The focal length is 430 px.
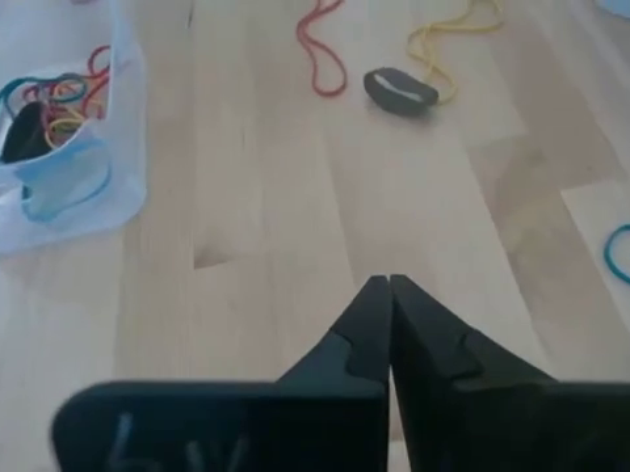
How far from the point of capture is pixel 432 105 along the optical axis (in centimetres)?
30.8

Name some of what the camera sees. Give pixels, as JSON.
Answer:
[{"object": "yellow band", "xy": [450, 29]}, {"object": "red band", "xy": [324, 53]}]

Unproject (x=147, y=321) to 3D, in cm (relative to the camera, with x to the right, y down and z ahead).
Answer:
(-9.7, 5.0, 25.5)

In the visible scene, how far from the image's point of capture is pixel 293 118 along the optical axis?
12.51 inches

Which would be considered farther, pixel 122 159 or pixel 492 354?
pixel 122 159

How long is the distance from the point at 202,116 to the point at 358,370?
0.304m

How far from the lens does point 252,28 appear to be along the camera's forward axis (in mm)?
374

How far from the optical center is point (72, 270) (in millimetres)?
278

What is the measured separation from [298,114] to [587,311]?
229 mm

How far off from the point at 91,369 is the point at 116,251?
74 millimetres

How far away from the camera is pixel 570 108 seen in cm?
29.2

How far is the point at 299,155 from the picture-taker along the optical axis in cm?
30.0

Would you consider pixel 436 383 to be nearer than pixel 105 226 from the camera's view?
Yes

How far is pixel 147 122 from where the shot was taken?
333 mm

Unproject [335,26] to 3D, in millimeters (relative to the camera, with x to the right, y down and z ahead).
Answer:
(18, -179, 363)

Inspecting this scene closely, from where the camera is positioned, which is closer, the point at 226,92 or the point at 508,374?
the point at 508,374

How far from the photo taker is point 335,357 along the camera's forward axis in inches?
2.59

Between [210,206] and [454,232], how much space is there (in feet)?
0.521
